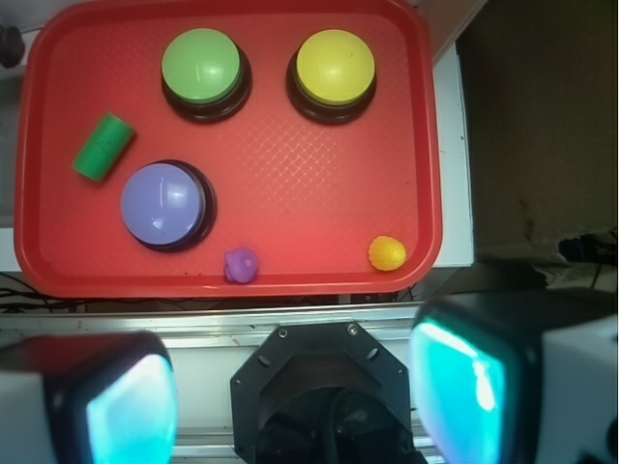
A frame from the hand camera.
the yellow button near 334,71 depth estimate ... 0.280 metres
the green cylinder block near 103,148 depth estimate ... 0.285 metres
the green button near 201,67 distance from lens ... 0.278 metres
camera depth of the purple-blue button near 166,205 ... 0.277 metres
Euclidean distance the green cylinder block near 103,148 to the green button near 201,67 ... 0.116 metres
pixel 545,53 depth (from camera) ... 0.264 metres
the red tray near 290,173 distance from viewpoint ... 0.310 metres
